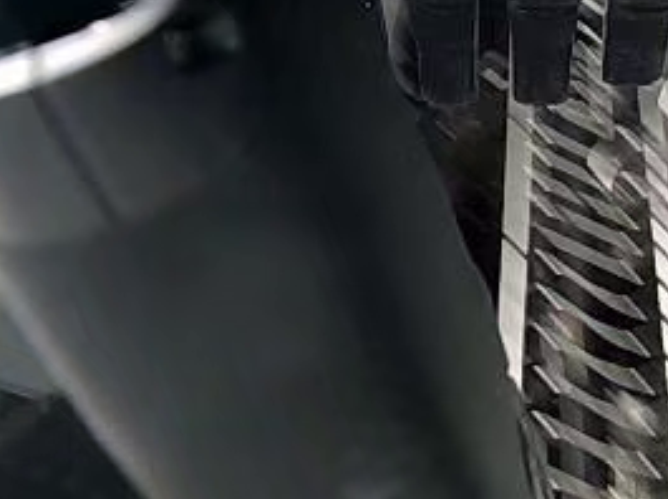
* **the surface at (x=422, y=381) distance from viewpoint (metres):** 0.069
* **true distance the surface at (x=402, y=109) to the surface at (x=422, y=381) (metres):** 0.024
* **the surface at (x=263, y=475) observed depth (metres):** 0.071
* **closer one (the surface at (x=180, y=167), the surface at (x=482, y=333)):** surface at (x=180, y=167)
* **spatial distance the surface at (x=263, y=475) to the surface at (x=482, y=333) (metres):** 0.024
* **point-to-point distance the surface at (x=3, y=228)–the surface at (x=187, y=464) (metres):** 0.025
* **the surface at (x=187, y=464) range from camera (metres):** 0.069
